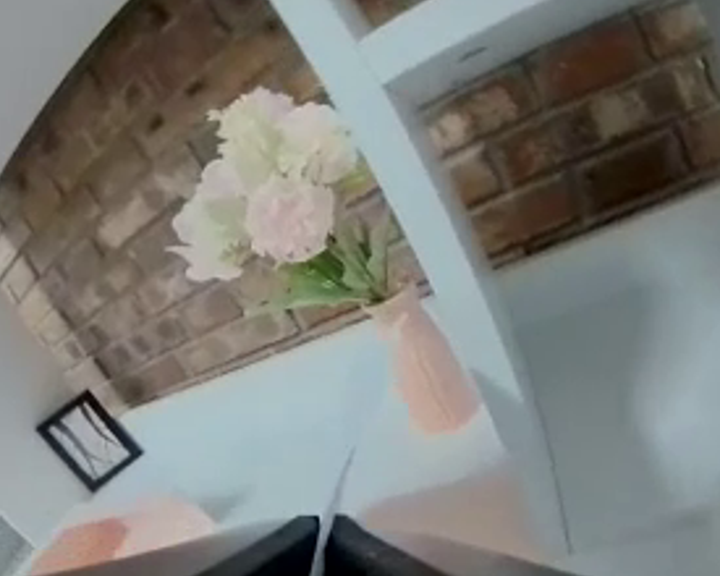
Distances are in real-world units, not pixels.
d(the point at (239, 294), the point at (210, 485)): 257 millimeters
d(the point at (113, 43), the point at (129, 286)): 356 millimeters
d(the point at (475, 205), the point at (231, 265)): 292 millimeters
